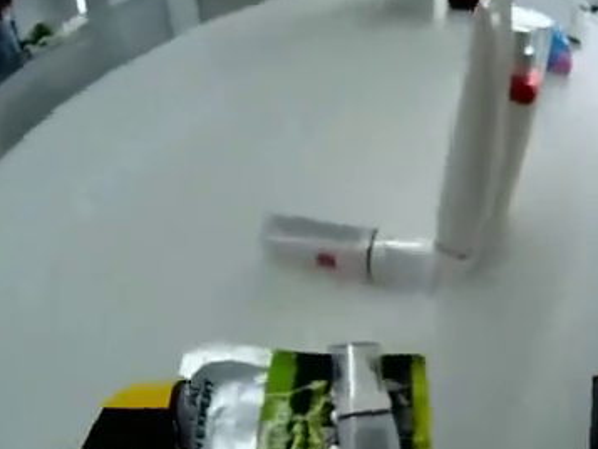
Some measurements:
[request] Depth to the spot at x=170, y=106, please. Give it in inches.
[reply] 20 in
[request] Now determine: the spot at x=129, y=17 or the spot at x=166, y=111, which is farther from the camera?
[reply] the spot at x=129, y=17
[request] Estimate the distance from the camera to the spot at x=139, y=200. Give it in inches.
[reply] 14 in
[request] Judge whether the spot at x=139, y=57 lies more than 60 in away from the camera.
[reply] no
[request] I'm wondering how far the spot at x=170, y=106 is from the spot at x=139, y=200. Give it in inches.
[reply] 9 in
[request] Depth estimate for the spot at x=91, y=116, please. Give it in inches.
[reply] 23 in
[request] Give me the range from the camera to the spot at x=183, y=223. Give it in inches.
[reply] 13 in
